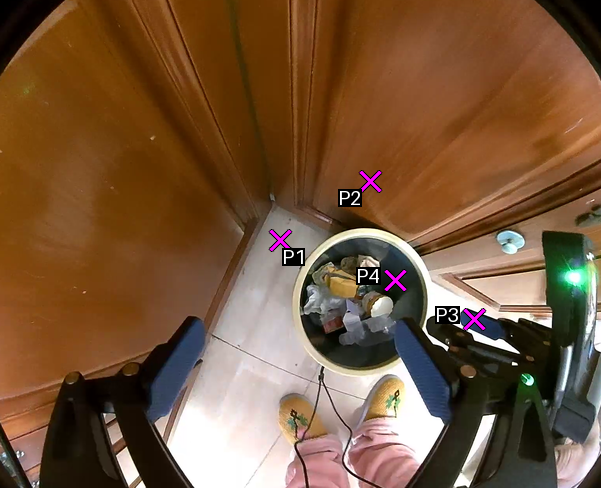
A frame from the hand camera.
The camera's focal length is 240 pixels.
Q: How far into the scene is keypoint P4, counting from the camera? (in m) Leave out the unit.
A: 0.452
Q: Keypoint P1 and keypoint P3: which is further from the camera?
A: keypoint P1
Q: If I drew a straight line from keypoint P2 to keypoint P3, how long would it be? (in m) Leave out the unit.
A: 0.201
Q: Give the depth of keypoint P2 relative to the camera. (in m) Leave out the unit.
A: 0.287
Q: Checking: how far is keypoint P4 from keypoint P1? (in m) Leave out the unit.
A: 0.290
